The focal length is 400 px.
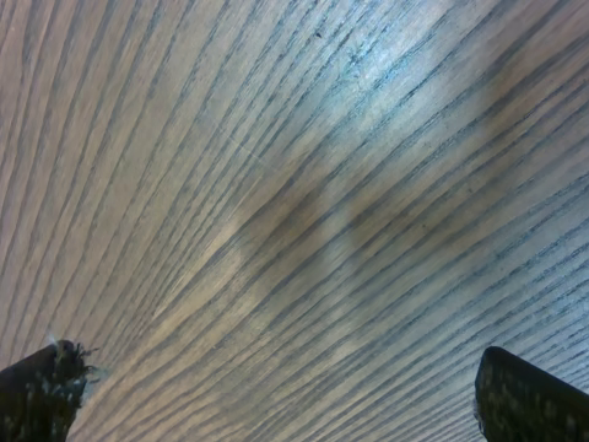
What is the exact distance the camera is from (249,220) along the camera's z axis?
15.3 centimetres

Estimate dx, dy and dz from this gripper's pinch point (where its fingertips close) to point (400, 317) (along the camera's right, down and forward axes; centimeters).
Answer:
(4.1, 0.1, 5.1)

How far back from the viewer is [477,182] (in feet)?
0.400

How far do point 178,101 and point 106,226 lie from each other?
7.2 centimetres

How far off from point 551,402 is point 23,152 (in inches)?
8.50

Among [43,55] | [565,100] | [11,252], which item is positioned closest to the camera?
[565,100]

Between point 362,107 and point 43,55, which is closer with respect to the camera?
point 362,107

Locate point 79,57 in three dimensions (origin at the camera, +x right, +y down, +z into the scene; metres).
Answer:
(-0.086, -0.065, 0.155)

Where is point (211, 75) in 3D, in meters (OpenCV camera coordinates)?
(-0.029, -0.051, 0.139)

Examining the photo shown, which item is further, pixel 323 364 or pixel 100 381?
pixel 100 381

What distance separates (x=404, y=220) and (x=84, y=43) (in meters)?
0.139

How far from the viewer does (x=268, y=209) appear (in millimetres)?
149

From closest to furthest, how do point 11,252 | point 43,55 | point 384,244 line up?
1. point 384,244
2. point 43,55
3. point 11,252

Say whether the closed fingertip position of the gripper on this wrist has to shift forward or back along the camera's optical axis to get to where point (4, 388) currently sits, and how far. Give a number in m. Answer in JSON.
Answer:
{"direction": "back", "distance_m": 0.026}

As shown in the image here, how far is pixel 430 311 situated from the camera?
0.462ft

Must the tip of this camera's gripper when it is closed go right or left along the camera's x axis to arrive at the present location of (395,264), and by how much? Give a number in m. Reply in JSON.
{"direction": "right", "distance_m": 0.037}

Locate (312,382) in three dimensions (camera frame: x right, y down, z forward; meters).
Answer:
(0.008, 0.069, 0.170)

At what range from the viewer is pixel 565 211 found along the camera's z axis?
116mm

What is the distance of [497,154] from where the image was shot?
0.117m

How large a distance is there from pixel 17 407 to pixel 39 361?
0.048ft

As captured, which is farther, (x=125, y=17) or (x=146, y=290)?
(x=146, y=290)

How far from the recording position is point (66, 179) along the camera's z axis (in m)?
0.179

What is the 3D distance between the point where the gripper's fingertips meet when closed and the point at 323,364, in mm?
75

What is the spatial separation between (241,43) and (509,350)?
0.451 ft

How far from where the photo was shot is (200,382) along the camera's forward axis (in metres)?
0.194

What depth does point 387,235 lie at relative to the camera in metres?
0.137

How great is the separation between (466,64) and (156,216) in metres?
0.129
